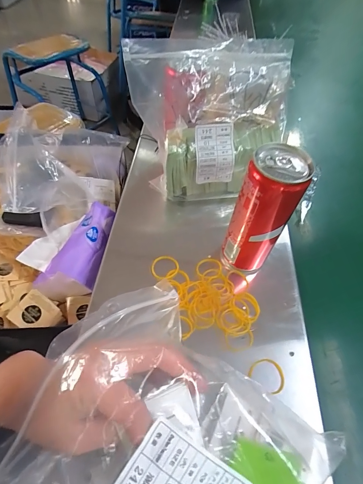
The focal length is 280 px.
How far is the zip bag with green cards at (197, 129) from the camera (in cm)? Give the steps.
Edge pixels: (122, 52), (292, 52)
Actual span ≈ 23.6 cm
Span in pixels = 292 - 122 = 170 px
Depth = focal length * actual span / span in pixels = 280 * 23.6 / 170 = 38.9 cm
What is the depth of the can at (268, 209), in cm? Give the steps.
Edge pixels: (295, 146), (228, 266)
Actual span ≈ 14.7 cm
Span in pixels = sqrt((295 - 228)^2 + (266 - 146)^2) = 137 px
Depth = focal length * actual span / span in pixels = 280 * 14.7 / 137 = 30.0 cm
